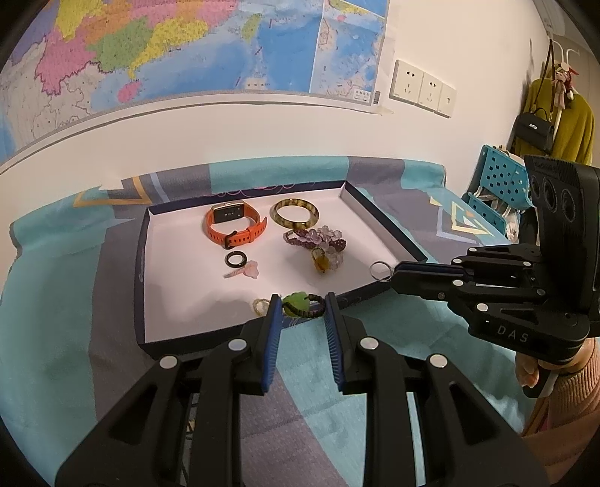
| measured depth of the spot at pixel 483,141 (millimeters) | 607 |
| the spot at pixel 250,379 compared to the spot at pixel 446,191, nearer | spot at pixel 250,379 |
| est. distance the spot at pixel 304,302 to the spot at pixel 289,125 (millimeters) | 315 |
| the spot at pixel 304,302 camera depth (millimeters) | 121 |
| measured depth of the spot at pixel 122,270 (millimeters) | 198 |
